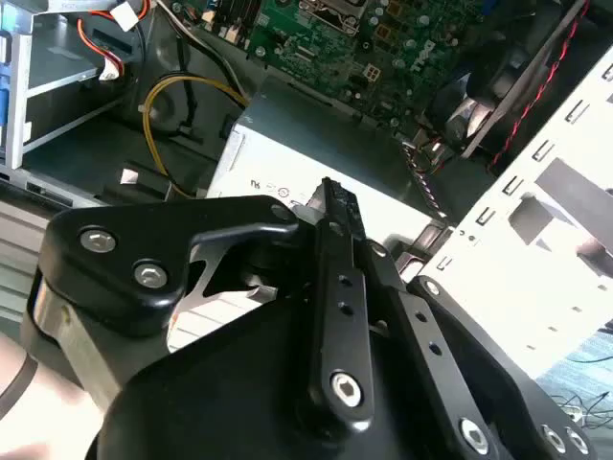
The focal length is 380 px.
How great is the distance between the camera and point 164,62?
333mm

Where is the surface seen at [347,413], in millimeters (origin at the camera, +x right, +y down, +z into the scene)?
(7, 30, 61)

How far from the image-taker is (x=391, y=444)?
0.067m

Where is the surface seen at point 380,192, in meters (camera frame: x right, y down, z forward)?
(0.044, -0.020, 0.223)

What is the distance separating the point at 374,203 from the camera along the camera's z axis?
0.744 feet

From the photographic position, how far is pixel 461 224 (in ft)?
0.710

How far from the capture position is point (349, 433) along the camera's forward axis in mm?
61

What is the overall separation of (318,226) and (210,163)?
28.2 cm

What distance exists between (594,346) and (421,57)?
1.935m

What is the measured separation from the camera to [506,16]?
24.1cm

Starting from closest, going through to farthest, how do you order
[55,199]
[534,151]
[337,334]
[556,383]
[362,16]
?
[337,334] → [534,151] → [55,199] → [362,16] → [556,383]

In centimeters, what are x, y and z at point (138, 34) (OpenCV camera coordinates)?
(-14.1, -16.2, 31.8)

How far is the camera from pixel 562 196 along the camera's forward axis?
33.3 centimetres

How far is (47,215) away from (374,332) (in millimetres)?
219

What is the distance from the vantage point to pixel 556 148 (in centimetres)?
18.9

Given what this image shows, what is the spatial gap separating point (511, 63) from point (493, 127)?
4.2 cm

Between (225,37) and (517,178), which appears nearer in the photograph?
(517,178)

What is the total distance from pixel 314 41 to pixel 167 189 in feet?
0.582

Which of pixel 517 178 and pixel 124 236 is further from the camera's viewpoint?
pixel 517 178

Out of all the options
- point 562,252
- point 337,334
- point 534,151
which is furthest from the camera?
point 562,252

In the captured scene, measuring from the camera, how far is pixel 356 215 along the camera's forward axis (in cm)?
14.5

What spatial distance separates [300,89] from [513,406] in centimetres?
30.2

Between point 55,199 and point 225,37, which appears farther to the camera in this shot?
point 225,37
